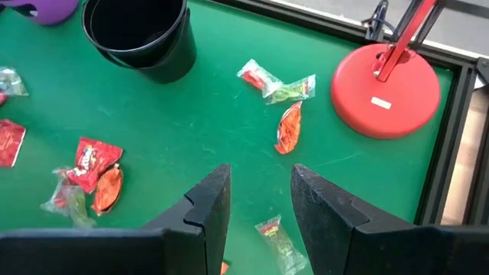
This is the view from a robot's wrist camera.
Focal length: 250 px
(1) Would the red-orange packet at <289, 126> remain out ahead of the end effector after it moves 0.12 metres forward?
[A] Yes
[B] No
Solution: [A]
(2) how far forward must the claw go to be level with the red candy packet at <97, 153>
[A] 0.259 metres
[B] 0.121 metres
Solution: [A]
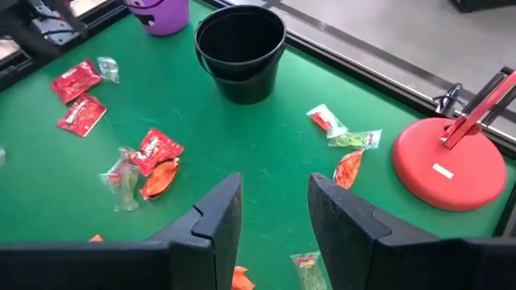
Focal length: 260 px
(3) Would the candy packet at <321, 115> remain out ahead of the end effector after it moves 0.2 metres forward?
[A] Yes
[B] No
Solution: [A]
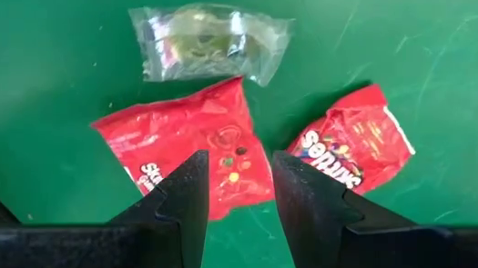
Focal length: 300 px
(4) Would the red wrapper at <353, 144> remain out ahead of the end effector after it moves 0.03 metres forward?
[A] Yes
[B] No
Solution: [A]
